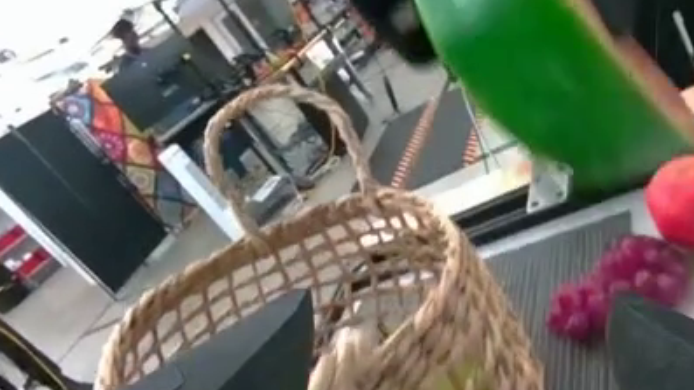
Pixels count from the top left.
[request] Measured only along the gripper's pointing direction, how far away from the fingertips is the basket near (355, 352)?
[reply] 0.130 m from the fingertips.
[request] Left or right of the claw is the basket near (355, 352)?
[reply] Looks like left.
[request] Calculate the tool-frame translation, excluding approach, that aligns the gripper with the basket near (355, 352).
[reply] Go 0.036 m left and 0.095 m down.
